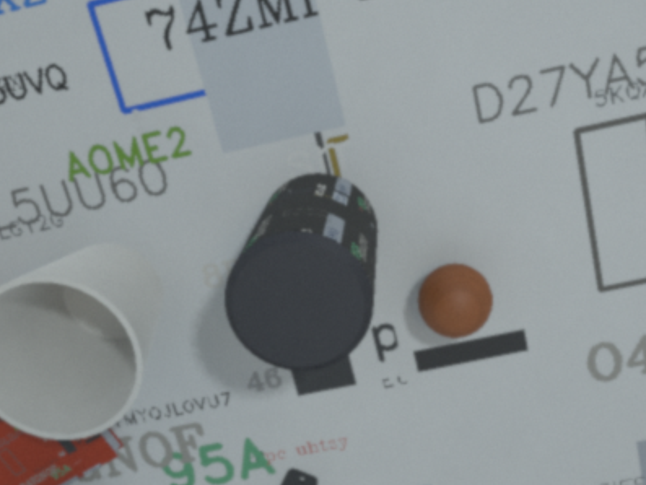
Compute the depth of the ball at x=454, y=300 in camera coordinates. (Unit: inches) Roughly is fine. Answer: 18 in
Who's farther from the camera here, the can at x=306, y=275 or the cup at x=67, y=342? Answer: The cup
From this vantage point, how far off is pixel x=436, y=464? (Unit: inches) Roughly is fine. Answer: 21 in
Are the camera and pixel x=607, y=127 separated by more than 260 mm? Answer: Yes
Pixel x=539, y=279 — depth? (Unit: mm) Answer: 493 mm
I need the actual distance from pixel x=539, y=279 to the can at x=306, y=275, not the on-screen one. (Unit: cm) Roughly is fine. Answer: 18 cm
